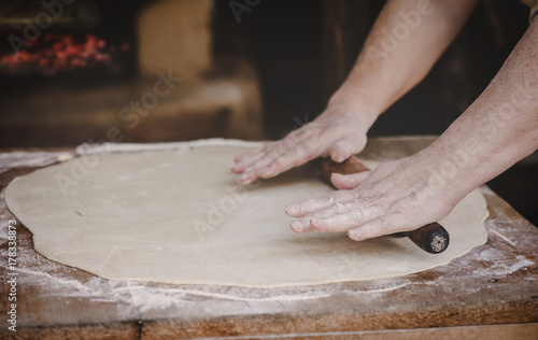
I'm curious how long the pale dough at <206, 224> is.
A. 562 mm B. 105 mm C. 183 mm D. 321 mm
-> A
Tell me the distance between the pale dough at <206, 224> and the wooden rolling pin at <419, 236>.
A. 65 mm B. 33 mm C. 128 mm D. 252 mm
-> D
